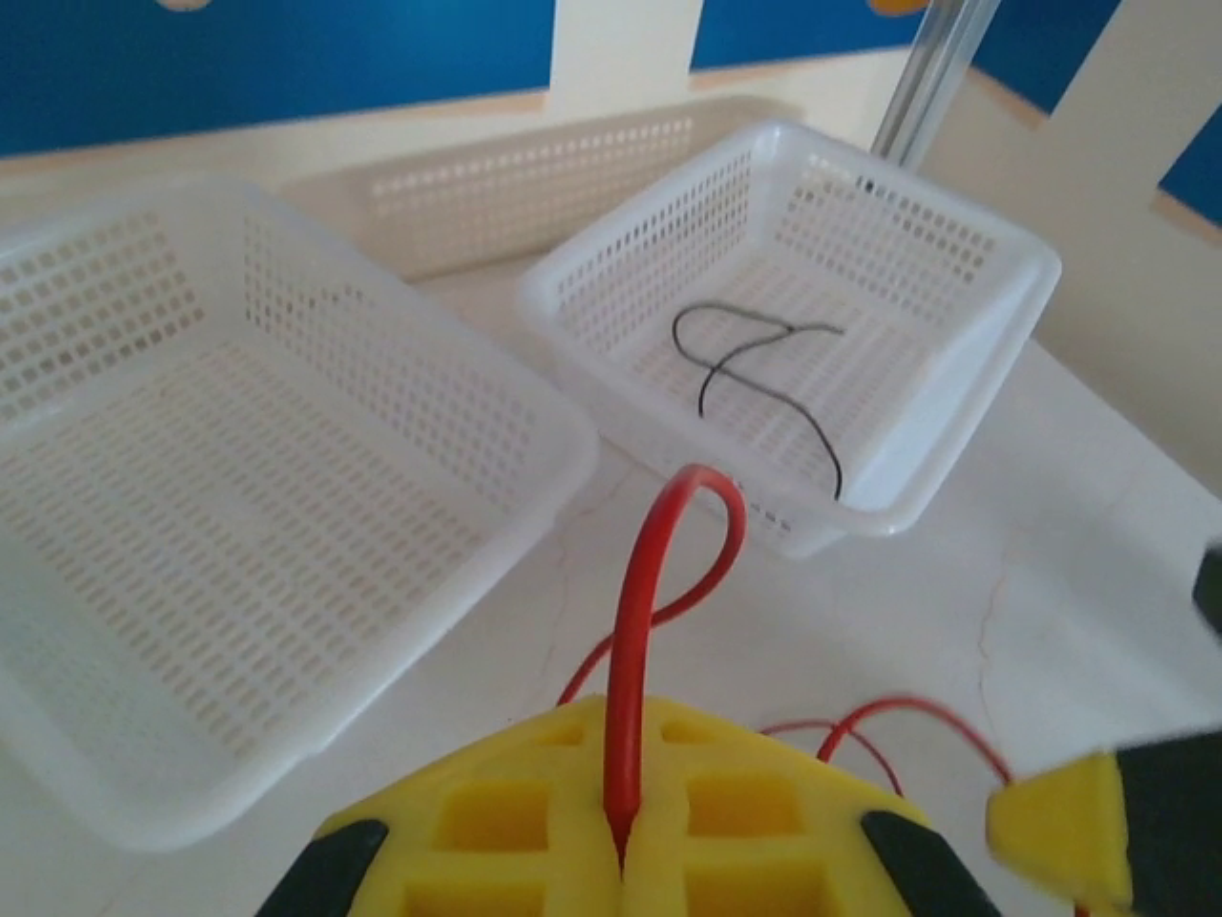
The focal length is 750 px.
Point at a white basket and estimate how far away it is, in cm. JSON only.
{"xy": [791, 224], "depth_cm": 65.5}
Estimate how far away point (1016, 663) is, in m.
0.453
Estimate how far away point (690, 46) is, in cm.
58.7
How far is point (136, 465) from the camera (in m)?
0.447
